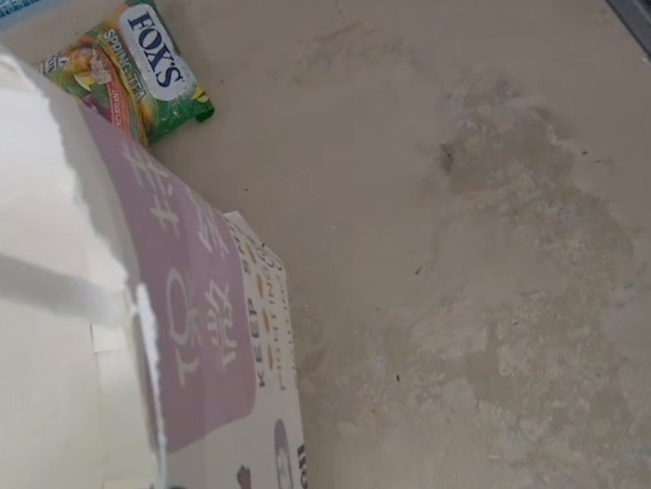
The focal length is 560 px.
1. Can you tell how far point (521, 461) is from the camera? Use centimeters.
approx. 37.2 cm
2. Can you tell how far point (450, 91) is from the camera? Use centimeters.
approx. 45.7 cm
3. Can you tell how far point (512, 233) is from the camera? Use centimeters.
approx. 41.7 cm
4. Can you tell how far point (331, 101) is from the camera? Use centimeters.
approx. 45.9 cm
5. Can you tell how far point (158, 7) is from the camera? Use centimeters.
approx. 50.4 cm
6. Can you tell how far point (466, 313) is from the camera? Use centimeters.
approx. 40.0 cm
